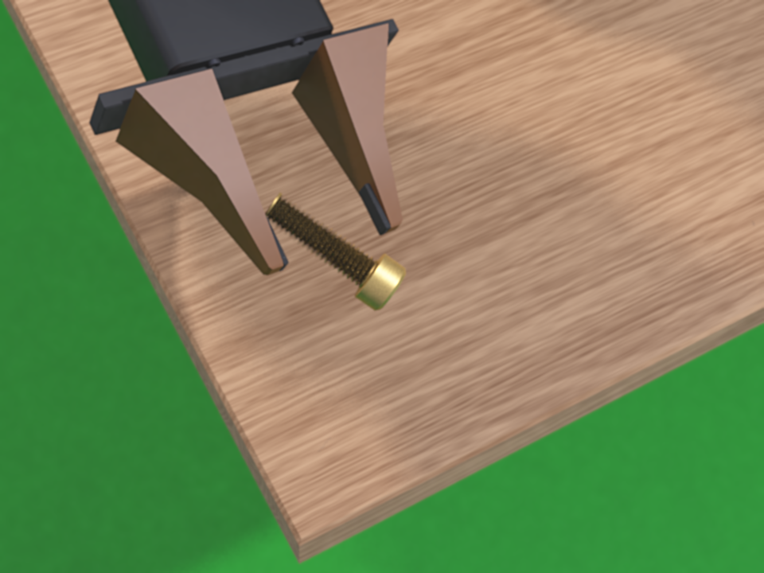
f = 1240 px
**Where along the depth axis is the bolt at (341, 254), counting from the camera, in millimeters?**
432 millimeters

**Where along the depth axis is the surface at (438, 398), counting from the camera, in millimeters?**
549 millimeters

**Where along the depth axis is the surface at (136, 300), counting from the camera, in millimeters?**
1486 millimeters

**Where along the depth axis is the surface at (458, 219), counting from the camera, in millimeters?**
595 millimeters

**Where along the depth axis is the surface at (272, 80), counting from the camera, in millimeters?**
455 millimeters

**Where along the depth axis is the surface at (79, 157), counting from the camera, in millimeters?**
1579 millimeters

**how far is the surface at (146, 111) from the bolt at (341, 254) in real life
Measure in millimeters.**
82 millimeters

